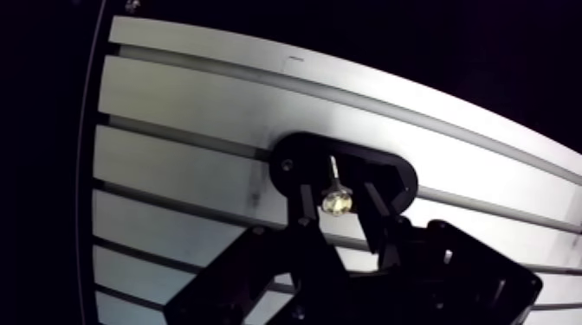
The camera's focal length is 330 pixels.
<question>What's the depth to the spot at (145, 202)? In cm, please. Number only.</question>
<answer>22.9</answer>
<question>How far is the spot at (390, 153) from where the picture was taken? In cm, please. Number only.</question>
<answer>21.5</answer>
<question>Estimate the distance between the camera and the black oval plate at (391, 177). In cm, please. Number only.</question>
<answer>21.2</answer>
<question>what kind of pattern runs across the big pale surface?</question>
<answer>it has long, roughly parallel grooves running across it.</answer>
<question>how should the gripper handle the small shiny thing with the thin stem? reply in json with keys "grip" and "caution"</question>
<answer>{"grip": "close the fingers gently around it and keep it steady", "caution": "don't squeeze hard or bend the thin stem"}</answer>
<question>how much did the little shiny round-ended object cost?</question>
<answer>can't tell its price from the photo.</answer>
